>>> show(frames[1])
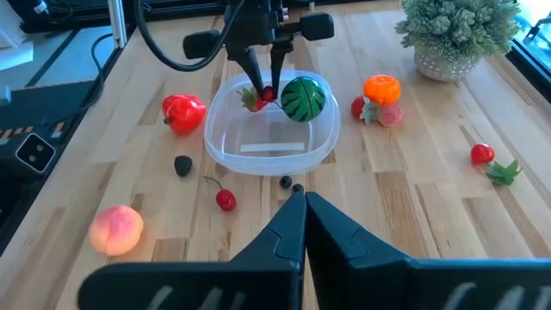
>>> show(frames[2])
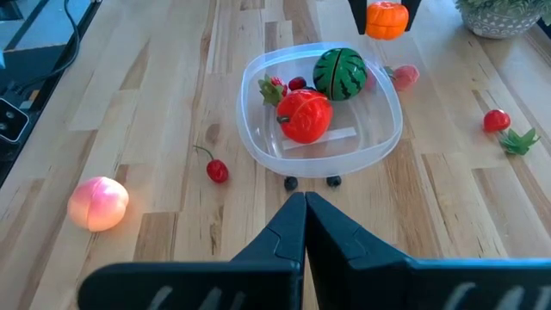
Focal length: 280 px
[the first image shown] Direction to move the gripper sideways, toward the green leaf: right.
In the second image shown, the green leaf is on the right.
